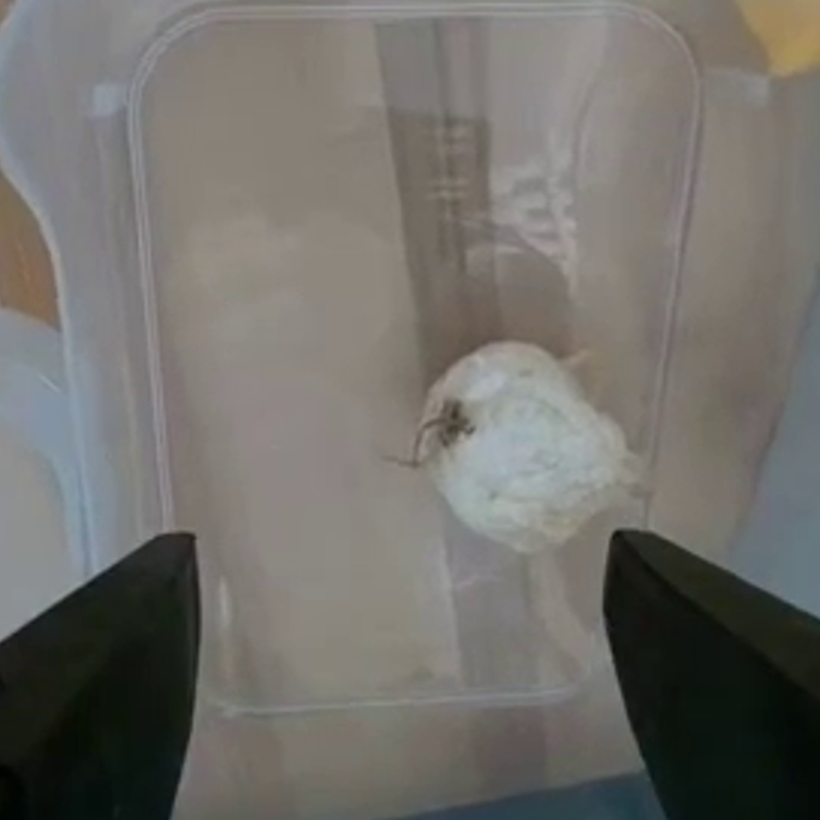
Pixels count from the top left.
The span of the white garlic from edge to edge is 3.4 cm.
